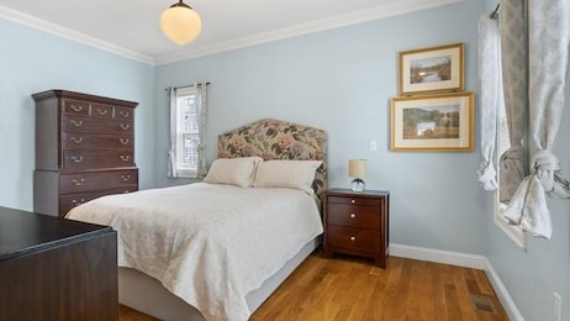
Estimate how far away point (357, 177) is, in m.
3.133
